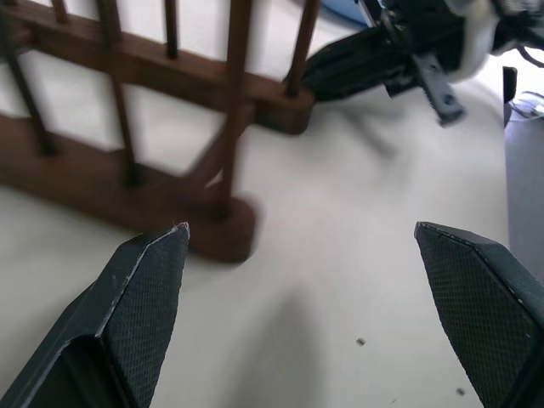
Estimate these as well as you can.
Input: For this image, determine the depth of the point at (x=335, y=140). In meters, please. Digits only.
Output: 0.224
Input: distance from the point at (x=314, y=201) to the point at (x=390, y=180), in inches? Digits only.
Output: 2.3
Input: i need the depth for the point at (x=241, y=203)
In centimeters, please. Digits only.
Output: 14.8
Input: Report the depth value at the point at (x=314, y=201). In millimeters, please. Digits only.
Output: 182
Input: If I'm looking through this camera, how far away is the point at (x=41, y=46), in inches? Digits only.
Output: 8.8
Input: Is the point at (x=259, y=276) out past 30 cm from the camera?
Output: no
